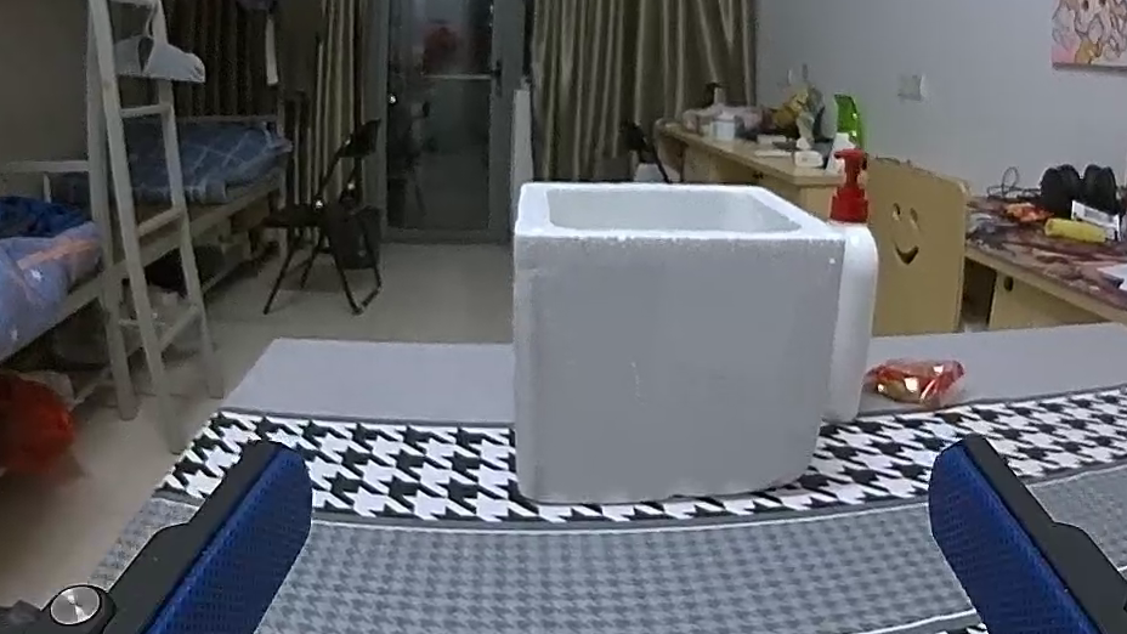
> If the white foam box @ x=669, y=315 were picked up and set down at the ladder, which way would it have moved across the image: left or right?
Left.
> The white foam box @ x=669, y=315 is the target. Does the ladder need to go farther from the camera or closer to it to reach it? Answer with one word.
Closer.
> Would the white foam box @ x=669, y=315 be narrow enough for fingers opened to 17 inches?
Yep.
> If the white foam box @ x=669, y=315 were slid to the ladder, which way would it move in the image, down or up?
Up.
